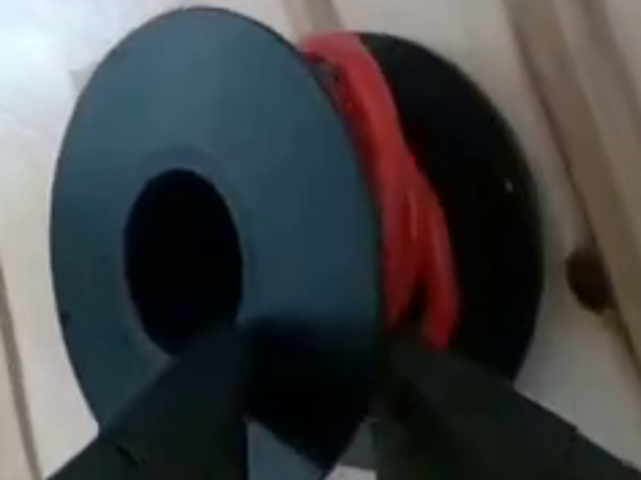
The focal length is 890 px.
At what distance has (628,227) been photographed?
0.401 feet

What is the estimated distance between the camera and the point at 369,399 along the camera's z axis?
0.326 ft

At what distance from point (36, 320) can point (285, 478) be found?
124mm

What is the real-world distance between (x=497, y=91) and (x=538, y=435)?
6.8 centimetres

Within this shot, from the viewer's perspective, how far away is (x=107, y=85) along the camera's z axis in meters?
0.121

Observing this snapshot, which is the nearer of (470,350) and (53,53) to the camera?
(470,350)

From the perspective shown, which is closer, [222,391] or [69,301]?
[222,391]

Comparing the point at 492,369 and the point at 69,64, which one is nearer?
the point at 492,369

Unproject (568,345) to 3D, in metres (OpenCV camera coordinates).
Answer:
(0.034, 0.015, 0.129)

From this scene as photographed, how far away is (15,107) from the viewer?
208 mm

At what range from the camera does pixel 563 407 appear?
131 millimetres

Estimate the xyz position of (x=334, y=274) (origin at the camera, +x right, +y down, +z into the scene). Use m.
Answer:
(0.001, 0.004, 0.100)

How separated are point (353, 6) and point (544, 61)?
0.034 metres

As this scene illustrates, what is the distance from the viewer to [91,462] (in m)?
0.067

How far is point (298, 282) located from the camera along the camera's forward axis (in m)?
0.103

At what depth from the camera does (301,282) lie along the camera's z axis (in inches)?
4.06

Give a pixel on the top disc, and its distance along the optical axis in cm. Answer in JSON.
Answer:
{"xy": [309, 366], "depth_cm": 10.2}

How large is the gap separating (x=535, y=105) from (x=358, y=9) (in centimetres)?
3.4
